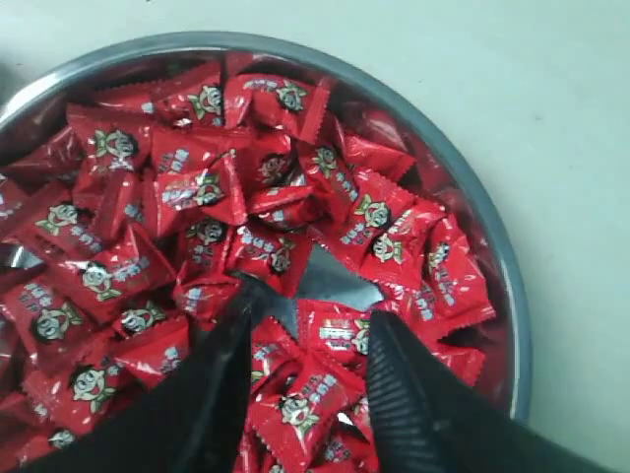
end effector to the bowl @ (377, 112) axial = 0.104 m
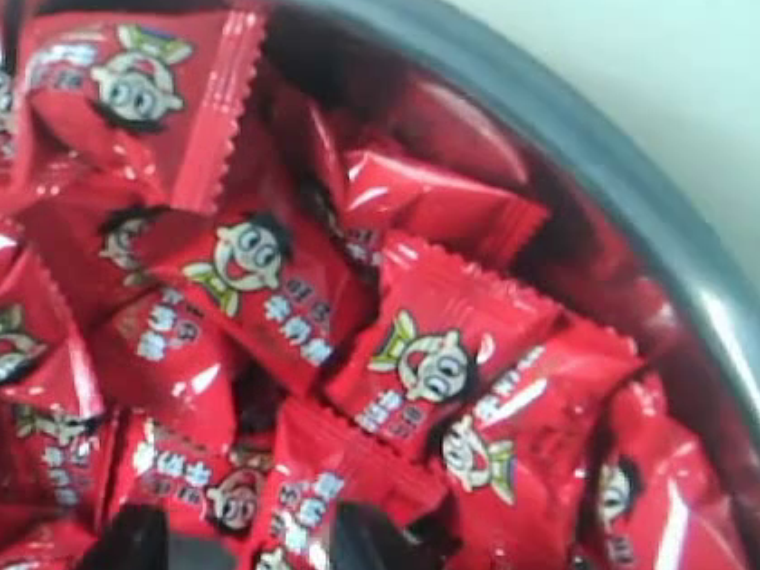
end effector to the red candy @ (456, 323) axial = 0.025 m
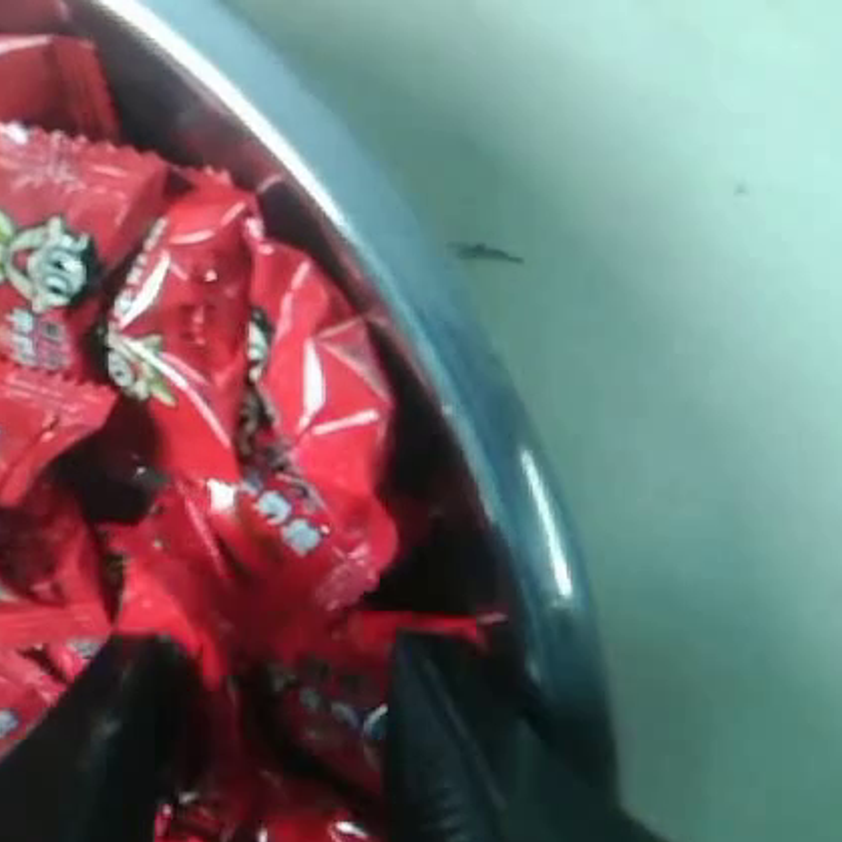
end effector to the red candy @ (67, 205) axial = 0.028 m
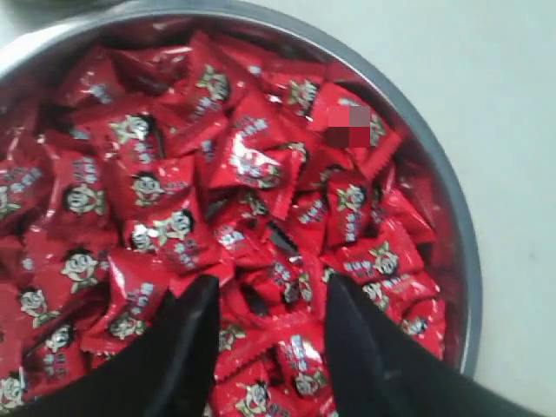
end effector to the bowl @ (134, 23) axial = 0.084 m
